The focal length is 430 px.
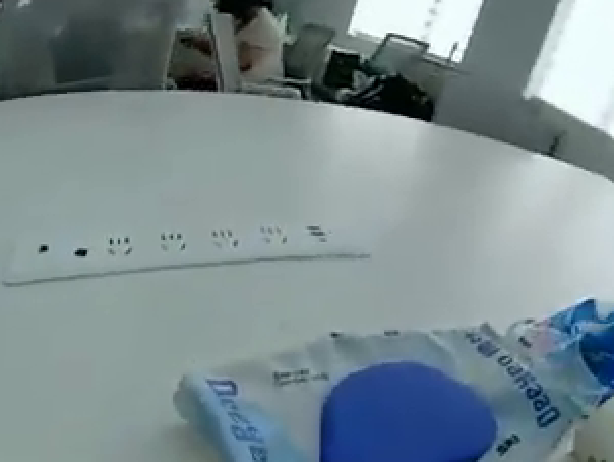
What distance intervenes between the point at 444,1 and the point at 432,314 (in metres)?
3.607

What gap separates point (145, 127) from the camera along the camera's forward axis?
565 millimetres

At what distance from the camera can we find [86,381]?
205 mm

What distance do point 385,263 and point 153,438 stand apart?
0.740 feet

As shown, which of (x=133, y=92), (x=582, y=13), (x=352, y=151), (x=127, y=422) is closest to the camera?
(x=127, y=422)

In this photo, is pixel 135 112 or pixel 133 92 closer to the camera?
pixel 135 112

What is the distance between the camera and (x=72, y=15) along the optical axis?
2.581 ft

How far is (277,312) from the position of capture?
27.7cm

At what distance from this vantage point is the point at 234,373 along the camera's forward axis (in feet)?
0.672

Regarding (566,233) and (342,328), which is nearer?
(342,328)

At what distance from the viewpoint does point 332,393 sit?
0.209 metres

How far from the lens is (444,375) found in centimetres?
23.7

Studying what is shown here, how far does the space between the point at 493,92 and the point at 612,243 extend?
8.786 ft

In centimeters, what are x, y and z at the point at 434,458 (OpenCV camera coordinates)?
(6.1, 11.0, 18.2)

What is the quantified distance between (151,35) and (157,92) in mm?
214

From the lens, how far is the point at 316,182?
46.5 cm

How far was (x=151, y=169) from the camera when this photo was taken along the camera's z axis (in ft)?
1.449

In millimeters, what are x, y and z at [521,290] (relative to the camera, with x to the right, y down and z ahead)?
(190, 48, 350)

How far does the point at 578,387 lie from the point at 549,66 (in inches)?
118.35

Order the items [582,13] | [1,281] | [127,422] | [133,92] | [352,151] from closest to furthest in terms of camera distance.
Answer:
[127,422]
[1,281]
[352,151]
[133,92]
[582,13]

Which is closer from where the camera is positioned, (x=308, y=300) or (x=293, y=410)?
(x=293, y=410)

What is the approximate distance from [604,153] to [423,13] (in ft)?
6.621

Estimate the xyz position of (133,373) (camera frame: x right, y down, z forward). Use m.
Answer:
(-0.098, 0.073, 0.216)
